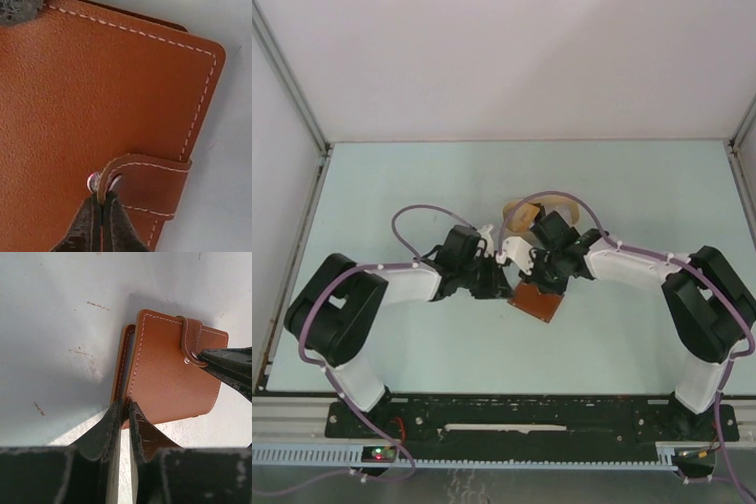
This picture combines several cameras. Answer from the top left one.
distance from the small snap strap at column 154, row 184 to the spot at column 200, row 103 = 30 mm.
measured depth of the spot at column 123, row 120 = 148 mm.
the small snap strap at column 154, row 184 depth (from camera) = 153 mm.
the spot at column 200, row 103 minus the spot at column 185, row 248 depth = -32 mm.
